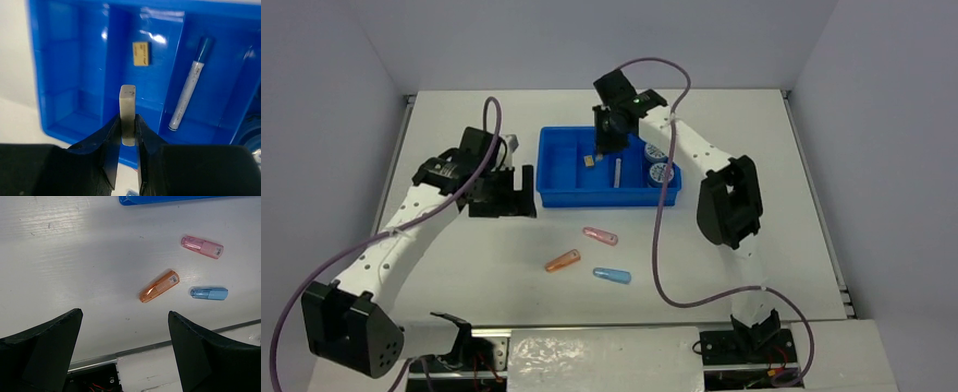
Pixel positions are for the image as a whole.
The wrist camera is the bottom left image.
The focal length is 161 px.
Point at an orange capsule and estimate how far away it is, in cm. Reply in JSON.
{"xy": [159, 286], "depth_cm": 30.1}
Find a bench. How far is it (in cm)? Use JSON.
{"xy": [82, 249], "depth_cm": 25.7}
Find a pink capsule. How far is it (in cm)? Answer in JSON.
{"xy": [202, 246], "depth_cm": 28.8}
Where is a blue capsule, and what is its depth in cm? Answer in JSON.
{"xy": [209, 293], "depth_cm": 33.4}
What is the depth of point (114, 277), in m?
0.287
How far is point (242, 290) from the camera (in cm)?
36.4
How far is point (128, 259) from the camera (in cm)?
27.9
